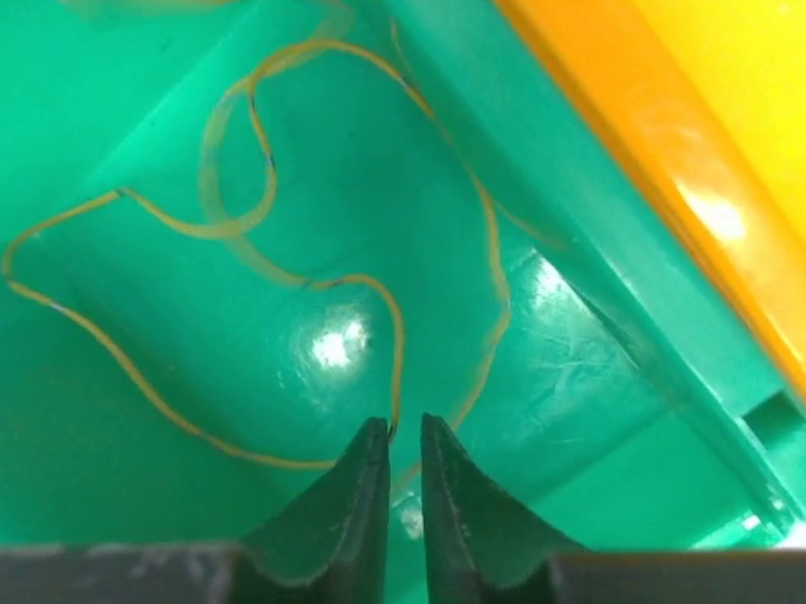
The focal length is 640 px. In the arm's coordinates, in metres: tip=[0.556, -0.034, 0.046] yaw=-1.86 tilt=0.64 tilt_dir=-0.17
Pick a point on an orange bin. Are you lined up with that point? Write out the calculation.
Orange bin: at (736, 82)
Spot straight below the gripper: (411, 400)
Offset right in the picture ~ 0.074 m
Offset up in the picture ~ 0.077 m
Picture right, in the arm's axes = (cos(yaw), sin(yaw)) = (cos(-1.86), sin(-1.86)) = (-0.285, -0.958)
Picture up, in the arm's axes = (-sin(yaw), cos(yaw)) = (0.958, -0.285)
Move = offset right * picture right + offset up * picture up = 0.074 * (-0.285, -0.958) + 0.077 * (0.958, -0.285) = (0.053, -0.093) m
New position = tip + move = (0.556, -0.034) + (0.053, -0.093) = (0.609, -0.127) m
Length of the move = sqrt(0.053**2 + (-0.093)**2) = 0.107 m
Lined up (within 0.02 m)? 0.107 >= 0.02, so no
